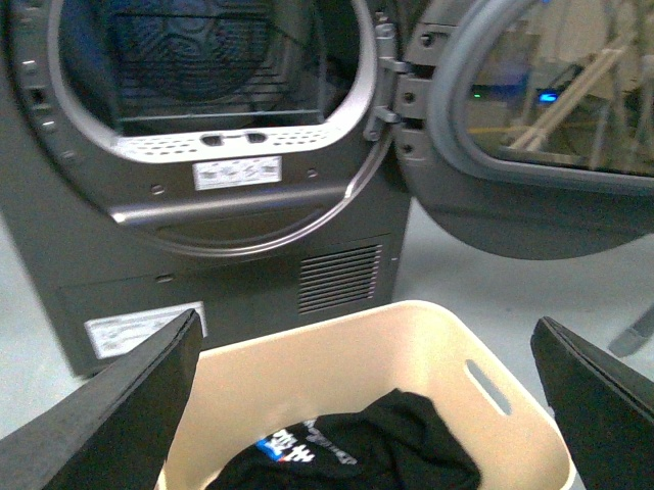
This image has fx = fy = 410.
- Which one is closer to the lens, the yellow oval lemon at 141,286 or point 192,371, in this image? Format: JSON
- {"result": null}
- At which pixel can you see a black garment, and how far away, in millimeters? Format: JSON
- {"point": [378, 453], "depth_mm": 471}
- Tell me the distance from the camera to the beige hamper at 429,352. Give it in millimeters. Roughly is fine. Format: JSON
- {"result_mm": 507}
